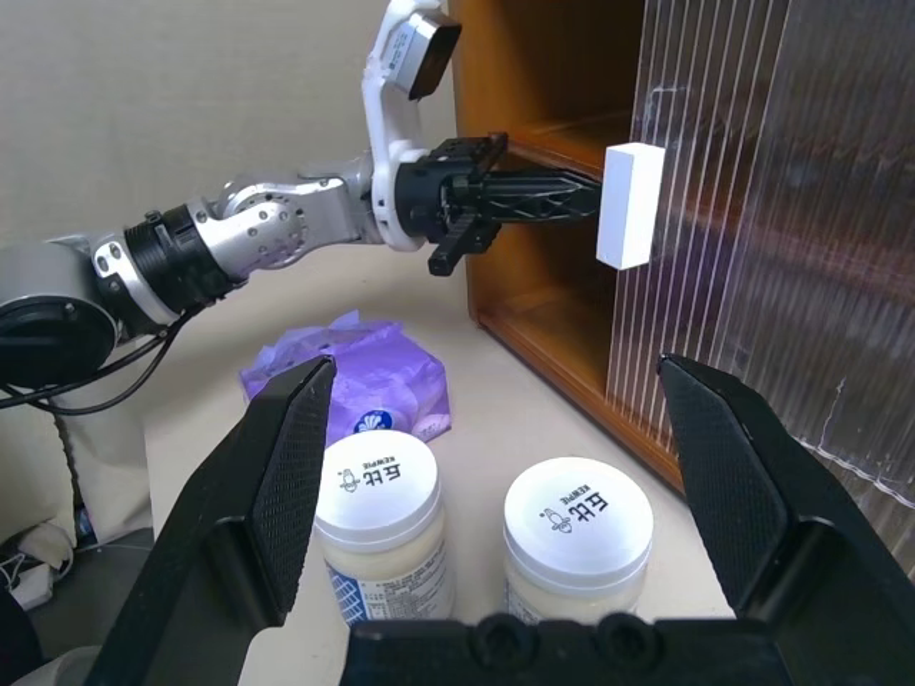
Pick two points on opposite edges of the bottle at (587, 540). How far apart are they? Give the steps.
Actual size ≈ 4.6 cm
Edges: (505, 540), (651, 540)
Size in pixels = 651 - 505 = 146 px
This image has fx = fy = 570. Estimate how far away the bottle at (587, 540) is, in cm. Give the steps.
Distance from the camera = focal length * actual size / size in pixels = 570 * 4.6 / 146 = 18.0 cm
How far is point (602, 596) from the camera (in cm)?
17.5
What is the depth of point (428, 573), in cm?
21.1
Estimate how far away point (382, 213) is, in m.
0.31
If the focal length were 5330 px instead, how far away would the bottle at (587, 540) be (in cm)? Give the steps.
Distance from the camera = focal length * actual size / size in pixels = 5330 * 4.6 / 146 = 167.9 cm
